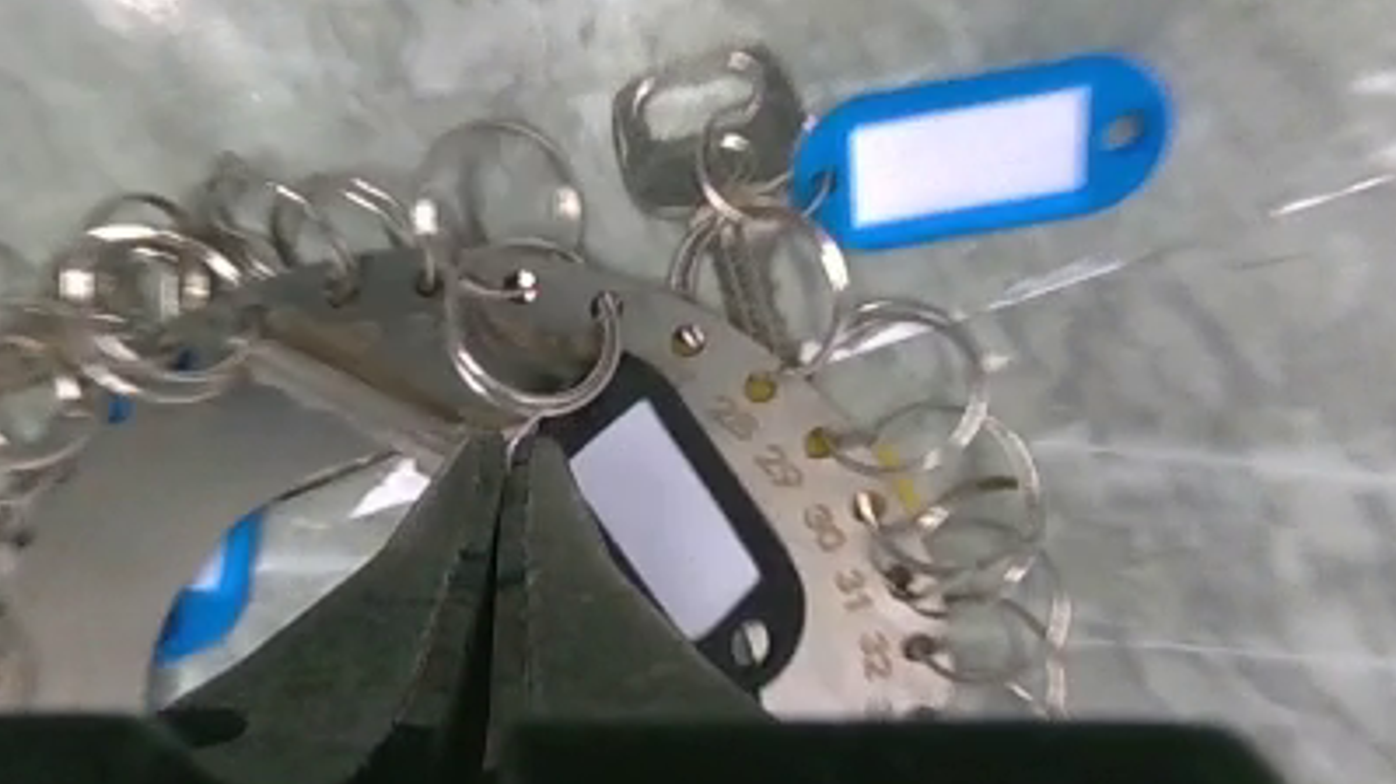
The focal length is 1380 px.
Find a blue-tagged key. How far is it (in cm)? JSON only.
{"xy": [1030, 145], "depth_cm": 18.0}
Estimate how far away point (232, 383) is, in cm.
18.6
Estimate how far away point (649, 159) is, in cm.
18.1
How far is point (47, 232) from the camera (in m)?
0.182
